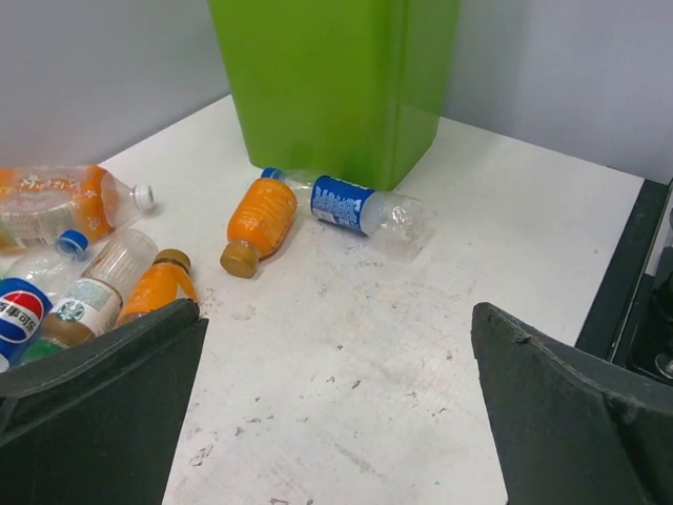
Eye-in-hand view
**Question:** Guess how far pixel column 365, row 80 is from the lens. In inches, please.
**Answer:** The depth is 19.9 in.

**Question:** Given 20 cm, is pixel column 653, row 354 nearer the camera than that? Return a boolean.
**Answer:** false

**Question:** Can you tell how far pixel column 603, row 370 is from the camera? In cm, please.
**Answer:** Around 8.6 cm.

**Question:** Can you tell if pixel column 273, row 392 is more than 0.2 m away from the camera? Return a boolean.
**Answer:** true

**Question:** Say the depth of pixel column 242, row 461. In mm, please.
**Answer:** Close to 380 mm.

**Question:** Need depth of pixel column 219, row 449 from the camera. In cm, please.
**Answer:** Depth: 38.8 cm.

